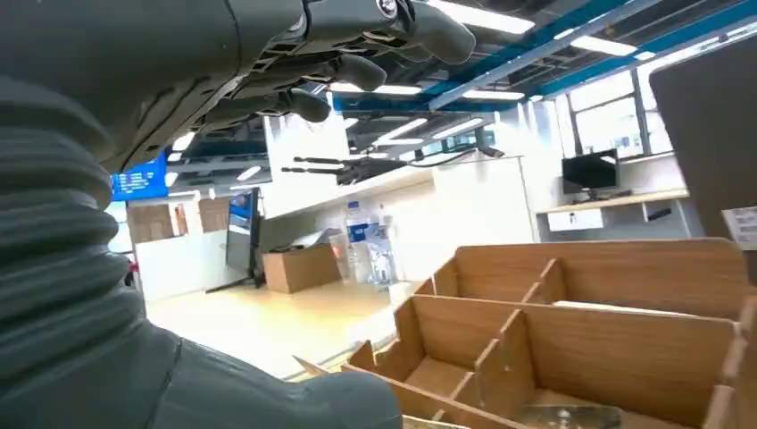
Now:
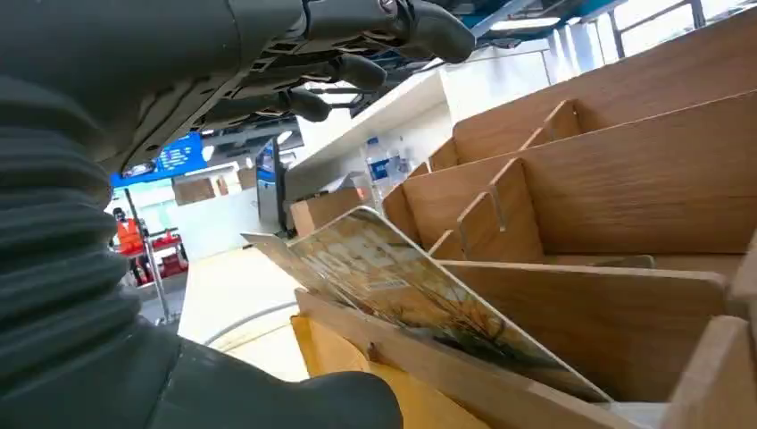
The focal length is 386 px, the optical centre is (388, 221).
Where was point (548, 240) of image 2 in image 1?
[539, 377]
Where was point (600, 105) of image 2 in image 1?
[582, 269]
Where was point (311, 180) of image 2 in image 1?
[283, 226]
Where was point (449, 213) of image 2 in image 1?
[455, 337]
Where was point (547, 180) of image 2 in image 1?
[543, 333]
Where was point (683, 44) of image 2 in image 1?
[643, 245]
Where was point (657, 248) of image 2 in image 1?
[627, 405]
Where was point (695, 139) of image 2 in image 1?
[654, 337]
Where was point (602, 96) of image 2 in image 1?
[583, 262]
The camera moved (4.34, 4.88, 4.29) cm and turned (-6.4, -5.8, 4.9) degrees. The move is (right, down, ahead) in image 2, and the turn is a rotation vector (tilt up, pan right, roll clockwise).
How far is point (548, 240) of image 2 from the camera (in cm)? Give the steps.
Same point in image 1: (539, 377)
Lens distortion: small
With the camera's turn undone = (539, 377) rotated by (6.4, 5.8, -4.9) degrees = (591, 320)
Disparity in y = 320 - 240 = 80 px
Pixels from centre = 320 - 221 = 99 px
Depth = (focal length * move down - pixels from centre * move ahead) / disparity = (386 * 4.88 - 99 * 4.29) / 80 = (1883.68 - 424.71) / 80 = 1458.97 / 80 = 18.2 cm
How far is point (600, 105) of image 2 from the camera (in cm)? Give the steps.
Same point in image 1: (582, 269)
Lens distortion: small
With the camera's turn undone = (582, 269) rotated by (6.4, 5.8, -4.9) degrees = (634, 208)
Disparity in y = 208 - 105 = 103 px
Pixels from centre = 208 - 221 = -13 px
Depth = (focal length * move down - pixels from centre * move ahead) / disparity = (386 * 4.88 - (-13) * 4.29) / 103 = (1883.68 - (-55.77)) / 103 = 1939.45 / 103 = 18.8 cm
